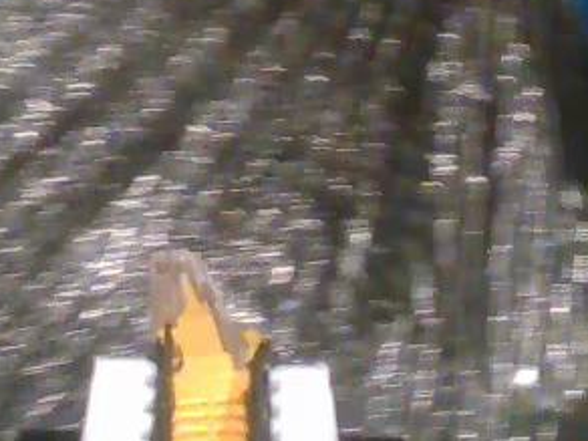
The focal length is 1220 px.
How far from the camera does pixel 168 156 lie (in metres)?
0.344

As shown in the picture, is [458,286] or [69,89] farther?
[458,286]

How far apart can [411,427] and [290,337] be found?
4.4 cm

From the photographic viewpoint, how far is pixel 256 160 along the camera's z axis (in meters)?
0.352

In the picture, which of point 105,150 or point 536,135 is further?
point 536,135

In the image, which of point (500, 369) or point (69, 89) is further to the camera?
point (500, 369)

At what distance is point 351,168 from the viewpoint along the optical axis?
36.1 cm

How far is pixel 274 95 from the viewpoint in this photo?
1.164 feet

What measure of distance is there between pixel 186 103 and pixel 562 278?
127mm

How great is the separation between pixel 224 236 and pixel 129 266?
0.093 ft

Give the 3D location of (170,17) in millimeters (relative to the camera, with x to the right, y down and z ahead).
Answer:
(-35, -58, 346)

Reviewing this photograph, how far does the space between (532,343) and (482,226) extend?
0.038 meters

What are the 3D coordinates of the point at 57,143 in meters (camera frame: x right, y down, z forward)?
(-0.065, -0.021, 0.335)

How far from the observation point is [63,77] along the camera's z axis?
336 mm

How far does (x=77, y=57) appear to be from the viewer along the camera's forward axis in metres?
0.337

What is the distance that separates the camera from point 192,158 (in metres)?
0.347

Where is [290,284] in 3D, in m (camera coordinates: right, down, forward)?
(-0.001, 0.018, 0.354)

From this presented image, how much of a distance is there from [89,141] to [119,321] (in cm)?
5.0

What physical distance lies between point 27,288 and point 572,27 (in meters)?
0.185

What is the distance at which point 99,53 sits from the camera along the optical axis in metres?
0.339

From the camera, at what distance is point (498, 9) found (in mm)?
377
